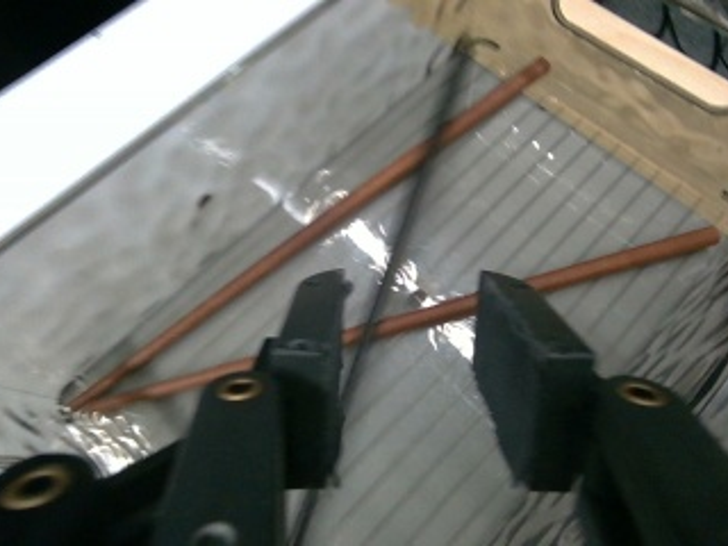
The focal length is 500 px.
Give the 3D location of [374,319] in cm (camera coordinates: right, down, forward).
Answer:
(0.4, 1.8, 19.5)

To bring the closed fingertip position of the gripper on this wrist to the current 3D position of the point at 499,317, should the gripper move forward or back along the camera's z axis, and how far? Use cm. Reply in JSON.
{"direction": "back", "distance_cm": 2.3}

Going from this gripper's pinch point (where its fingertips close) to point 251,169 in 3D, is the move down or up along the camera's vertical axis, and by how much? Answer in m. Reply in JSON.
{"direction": "up", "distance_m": 0.047}

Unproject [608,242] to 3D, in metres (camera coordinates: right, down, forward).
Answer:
(0.100, -0.013, 0.203)

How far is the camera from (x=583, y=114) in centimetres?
22.6

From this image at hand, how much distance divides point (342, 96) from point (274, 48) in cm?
4.8

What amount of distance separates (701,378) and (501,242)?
100 millimetres

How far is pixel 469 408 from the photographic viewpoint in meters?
0.182

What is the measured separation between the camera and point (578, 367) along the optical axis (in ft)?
0.232

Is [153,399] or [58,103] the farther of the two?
[58,103]

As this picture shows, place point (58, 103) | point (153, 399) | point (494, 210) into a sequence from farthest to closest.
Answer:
point (58, 103) → point (494, 210) → point (153, 399)

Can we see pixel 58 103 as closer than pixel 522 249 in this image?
No

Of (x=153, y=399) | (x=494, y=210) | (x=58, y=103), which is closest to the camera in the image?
(x=153, y=399)

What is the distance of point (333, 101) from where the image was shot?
19.9 cm

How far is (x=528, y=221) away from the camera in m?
0.208

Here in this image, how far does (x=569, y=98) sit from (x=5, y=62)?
11.51 inches

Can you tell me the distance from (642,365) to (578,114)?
0.379 feet

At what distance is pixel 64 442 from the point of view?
175mm

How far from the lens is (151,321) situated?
19.8 cm

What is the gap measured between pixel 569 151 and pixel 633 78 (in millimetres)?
37

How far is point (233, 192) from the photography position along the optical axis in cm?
19.2

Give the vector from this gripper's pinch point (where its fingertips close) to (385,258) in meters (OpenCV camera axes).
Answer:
(0.001, -0.013, 0.093)

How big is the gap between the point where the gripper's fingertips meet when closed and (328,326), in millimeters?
34

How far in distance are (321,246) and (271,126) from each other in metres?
0.053

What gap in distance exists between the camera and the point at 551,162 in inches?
8.58

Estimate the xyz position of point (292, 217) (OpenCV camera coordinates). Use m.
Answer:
(-0.031, -0.024, 0.214)

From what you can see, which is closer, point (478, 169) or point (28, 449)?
point (28, 449)
